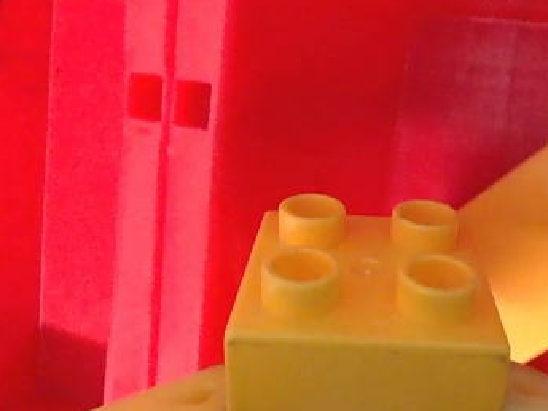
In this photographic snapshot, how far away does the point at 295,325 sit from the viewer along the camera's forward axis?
0.07 metres

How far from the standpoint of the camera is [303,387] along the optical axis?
6.9 centimetres

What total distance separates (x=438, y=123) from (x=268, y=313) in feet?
0.31

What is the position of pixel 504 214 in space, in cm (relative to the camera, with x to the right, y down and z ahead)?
(4.3, 0.2, 11.4)

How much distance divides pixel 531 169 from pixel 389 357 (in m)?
0.06

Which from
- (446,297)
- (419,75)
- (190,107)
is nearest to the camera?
(446,297)

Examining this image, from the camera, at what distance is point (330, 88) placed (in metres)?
0.12

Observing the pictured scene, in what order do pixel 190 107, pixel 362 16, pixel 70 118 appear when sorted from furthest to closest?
pixel 70 118 → pixel 362 16 → pixel 190 107

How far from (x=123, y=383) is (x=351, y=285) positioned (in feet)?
0.17

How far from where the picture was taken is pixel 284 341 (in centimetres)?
6.7

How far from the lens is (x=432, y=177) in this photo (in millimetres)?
152

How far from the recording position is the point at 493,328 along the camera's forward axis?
2.63 inches

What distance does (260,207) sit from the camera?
108mm

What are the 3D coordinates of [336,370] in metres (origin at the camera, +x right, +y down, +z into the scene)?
(0.007, 0.018, 0.067)

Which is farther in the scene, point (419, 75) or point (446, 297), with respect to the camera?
point (419, 75)

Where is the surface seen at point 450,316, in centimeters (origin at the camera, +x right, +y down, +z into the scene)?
(1.9, 1.2, 6.7)

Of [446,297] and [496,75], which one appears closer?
[446,297]

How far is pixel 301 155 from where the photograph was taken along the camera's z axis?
11.6 centimetres

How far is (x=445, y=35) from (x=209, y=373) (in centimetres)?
9.8

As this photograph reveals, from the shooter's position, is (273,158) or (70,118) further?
(70,118)

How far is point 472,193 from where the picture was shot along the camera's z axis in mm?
147

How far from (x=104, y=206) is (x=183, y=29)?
0.12 m
